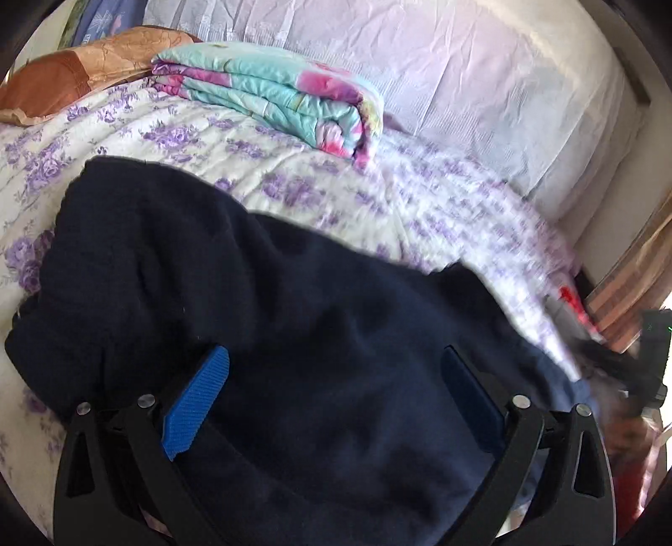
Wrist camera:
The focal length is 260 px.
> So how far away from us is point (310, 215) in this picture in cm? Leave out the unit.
22.1
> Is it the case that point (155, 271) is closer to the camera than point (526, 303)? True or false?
true
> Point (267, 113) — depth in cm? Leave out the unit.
32.3
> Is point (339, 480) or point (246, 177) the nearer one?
point (339, 480)
